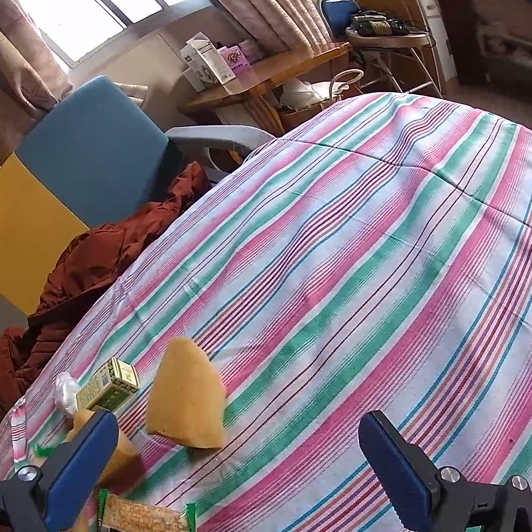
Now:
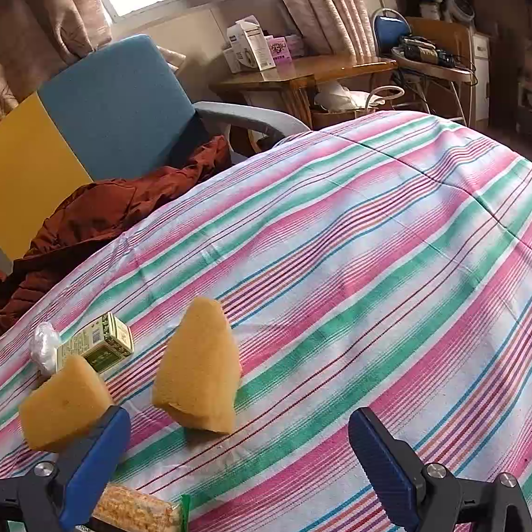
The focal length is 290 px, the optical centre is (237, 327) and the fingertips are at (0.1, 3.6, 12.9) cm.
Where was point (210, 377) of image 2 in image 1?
[189, 404]
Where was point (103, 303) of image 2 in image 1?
[110, 347]
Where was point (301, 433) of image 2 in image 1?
[280, 440]
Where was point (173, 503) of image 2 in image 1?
[182, 512]
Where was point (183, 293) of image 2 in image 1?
[173, 328]
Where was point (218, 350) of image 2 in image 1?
[195, 380]
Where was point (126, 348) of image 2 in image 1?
[132, 385]
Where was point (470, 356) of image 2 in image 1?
[438, 344]
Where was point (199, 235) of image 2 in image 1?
[181, 271]
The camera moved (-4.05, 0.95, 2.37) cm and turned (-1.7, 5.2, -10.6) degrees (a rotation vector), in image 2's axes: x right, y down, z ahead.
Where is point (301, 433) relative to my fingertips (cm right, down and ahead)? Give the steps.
In image 1: (280, 440)
Lens distortion: small
Without the rotation = (280, 440) rotated by (1.7, -5.2, 10.6) degrees = (233, 433)
Disparity in x = 233 - 301 = -68 px
Pixels from centre = 233 - 237 = -4 px
Depth = (focal length · move right - pixels from centre · move ahead) / disparity = (290 · (-4.05) - (-4) · 2.37) / (-68) = (-1174.5 - (-9.48)) / (-68) = -1165.02 / (-68) = 17.1 cm
Right of the camera ≈ 4.0 cm
Down from the camera ≈ 6.7 cm
From the fingertips = (right, down, depth) - fingertips = (4.0, 6.7, 17.1) - (0.1, 3.6, 12.9) = (3.9, 3.1, 4.2) cm
Would the fingertips close on that exact spot? no
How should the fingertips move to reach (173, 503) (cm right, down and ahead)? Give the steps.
In image 1: (182, 512)
Lens distortion: too large to triangulate
Depth ≈ 14.9 cm
Right of the camera ≈ -3.9 cm
Down from the camera ≈ 10.7 cm
From the fingertips = (right, down, depth) - fingertips = (-3.9, 10.7, 14.9) - (0.1, 3.6, 12.9) = (-4.0, 7.1, 2.0) cm
Would the fingertips close on that exact spot? no
